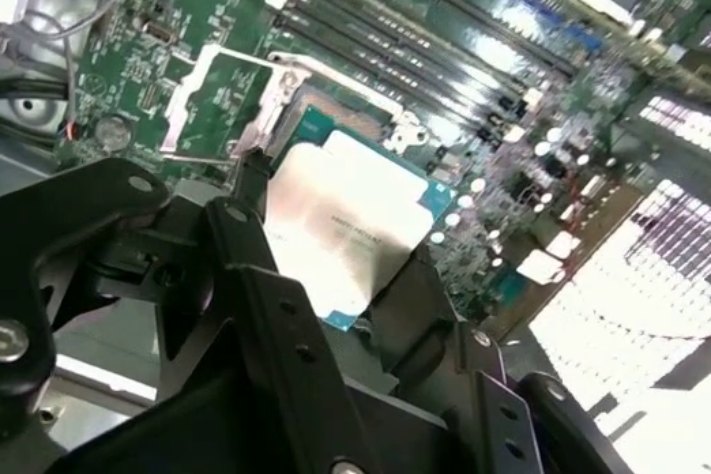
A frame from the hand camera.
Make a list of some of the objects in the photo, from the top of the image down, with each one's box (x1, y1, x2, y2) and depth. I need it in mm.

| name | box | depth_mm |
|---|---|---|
| black RAM slot | [276, 11, 479, 129] | 284 |
| gray cable | [1, 25, 65, 57] | 302 |
| gray cable | [4, 46, 68, 82] | 313 |

